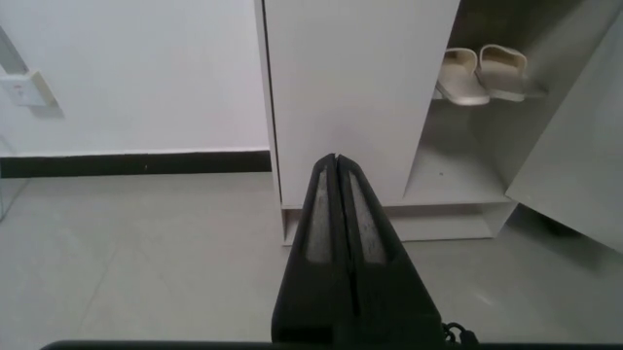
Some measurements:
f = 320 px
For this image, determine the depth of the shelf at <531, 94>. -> The shelf at <531, 94> has a depth from the camera of 548 mm.
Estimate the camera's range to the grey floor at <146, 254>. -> Judging by eye, the grey floor at <146, 254> is 716 mm from the camera.
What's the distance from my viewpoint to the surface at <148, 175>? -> Measured from the camera, the surface at <148, 175> is 888 mm away.
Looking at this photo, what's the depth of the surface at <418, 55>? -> In this image, the depth of the surface at <418, 55> is roughly 432 mm.
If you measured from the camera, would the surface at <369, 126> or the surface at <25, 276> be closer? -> Between the surface at <369, 126> and the surface at <25, 276>, the one that comes first in depth is the surface at <369, 126>.
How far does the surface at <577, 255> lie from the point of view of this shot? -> Along the camera's viewing axis, the surface at <577, 255> is 731 mm out.
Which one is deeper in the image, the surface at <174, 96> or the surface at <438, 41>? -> Comparing the surface at <174, 96> and the surface at <438, 41>, the more distant object is the surface at <174, 96>.
